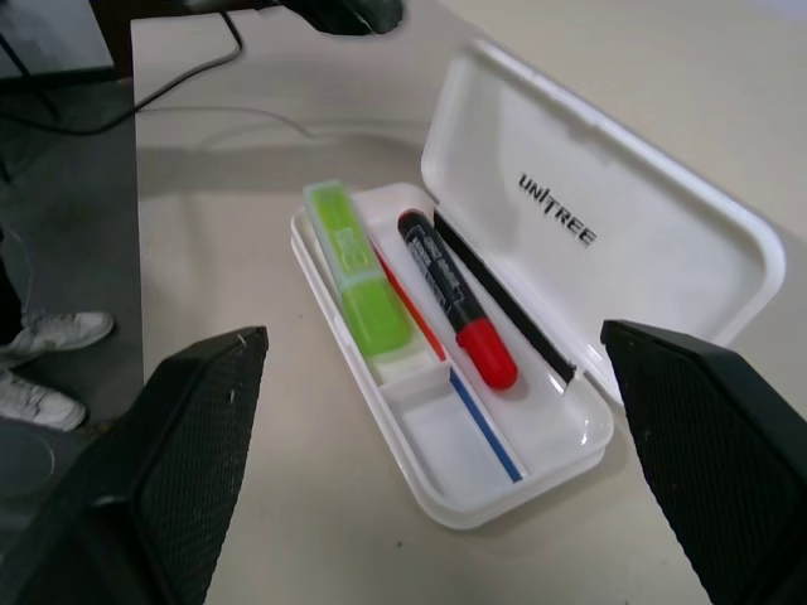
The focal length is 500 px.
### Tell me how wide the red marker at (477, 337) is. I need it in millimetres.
17 mm

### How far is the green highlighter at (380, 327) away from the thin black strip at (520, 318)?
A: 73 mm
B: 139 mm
A

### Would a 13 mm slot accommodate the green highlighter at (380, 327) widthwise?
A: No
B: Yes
A

